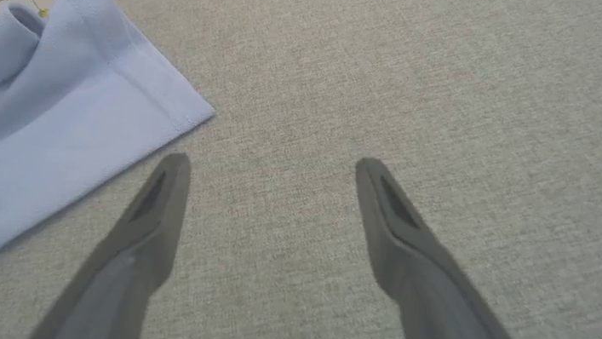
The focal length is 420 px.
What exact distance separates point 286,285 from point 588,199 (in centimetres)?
10.5

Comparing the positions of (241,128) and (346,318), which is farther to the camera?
(241,128)

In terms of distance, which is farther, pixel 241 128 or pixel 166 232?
pixel 241 128

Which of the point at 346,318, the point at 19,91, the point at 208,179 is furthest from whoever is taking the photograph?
the point at 19,91

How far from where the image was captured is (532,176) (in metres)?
0.158

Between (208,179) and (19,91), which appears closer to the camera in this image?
(208,179)

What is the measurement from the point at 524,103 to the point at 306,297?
0.385 ft

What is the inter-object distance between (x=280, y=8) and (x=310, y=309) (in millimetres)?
186

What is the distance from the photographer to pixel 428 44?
207mm

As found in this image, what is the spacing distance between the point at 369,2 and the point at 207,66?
0.331 ft

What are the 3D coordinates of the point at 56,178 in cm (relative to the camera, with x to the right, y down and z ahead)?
(-11.4, 0.5, 18.7)

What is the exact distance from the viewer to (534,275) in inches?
5.48

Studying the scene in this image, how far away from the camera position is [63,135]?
0.202 meters

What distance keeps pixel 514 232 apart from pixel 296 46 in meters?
0.136

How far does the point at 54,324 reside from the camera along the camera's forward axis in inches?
2.44

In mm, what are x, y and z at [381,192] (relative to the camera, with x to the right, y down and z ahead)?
(18, 5, 99)

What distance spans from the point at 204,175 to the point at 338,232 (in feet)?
0.205

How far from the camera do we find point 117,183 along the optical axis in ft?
0.604

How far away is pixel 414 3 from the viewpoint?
0.231 metres

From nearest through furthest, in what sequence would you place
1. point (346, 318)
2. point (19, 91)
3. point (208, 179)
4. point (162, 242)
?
point (162, 242) < point (346, 318) < point (208, 179) < point (19, 91)

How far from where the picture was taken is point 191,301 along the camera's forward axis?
148 mm

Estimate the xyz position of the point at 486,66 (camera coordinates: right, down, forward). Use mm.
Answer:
(83, -47, 193)

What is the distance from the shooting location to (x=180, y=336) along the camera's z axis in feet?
0.464
